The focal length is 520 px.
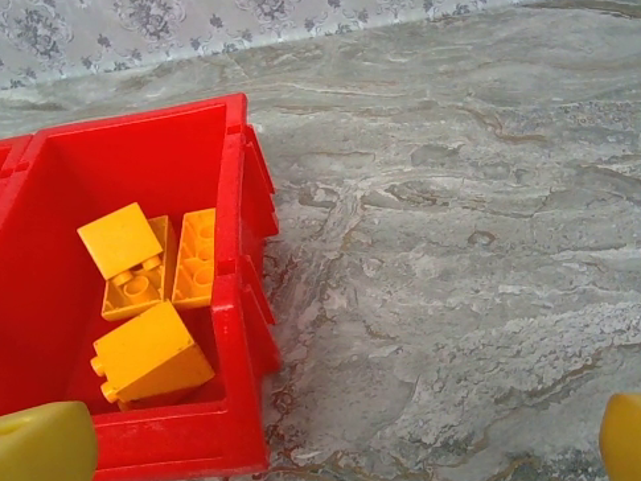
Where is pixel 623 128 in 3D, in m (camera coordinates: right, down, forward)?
(0.194, -0.072, 0.320)

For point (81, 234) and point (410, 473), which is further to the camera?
point (81, 234)

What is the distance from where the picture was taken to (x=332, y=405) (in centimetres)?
23.6

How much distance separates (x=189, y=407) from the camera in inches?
7.80

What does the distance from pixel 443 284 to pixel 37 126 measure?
38.2 centimetres

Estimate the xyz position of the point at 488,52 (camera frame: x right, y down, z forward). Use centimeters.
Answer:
(13.5, -15.2, 40.5)

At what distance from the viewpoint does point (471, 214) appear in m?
0.296

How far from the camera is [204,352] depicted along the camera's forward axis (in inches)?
10.37

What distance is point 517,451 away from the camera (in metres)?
0.207

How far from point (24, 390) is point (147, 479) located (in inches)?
2.94

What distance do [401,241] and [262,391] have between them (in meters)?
0.112

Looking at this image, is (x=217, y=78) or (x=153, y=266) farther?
(x=217, y=78)

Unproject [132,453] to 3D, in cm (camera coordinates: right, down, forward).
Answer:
(-7.1, 8.1, 19.9)

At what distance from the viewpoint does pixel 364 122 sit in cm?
37.2

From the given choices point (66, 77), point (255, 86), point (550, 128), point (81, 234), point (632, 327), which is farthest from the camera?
point (66, 77)

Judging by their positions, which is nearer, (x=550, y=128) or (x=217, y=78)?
(x=550, y=128)

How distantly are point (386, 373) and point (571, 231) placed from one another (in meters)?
0.129

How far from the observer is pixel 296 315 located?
10.72 inches

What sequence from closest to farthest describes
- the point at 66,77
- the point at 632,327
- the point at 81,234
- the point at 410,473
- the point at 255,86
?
the point at 410,473 < the point at 632,327 < the point at 81,234 < the point at 255,86 < the point at 66,77

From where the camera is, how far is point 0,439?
78 millimetres

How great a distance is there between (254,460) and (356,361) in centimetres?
7.1

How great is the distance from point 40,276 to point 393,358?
0.573 feet

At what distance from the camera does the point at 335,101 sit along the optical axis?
397mm
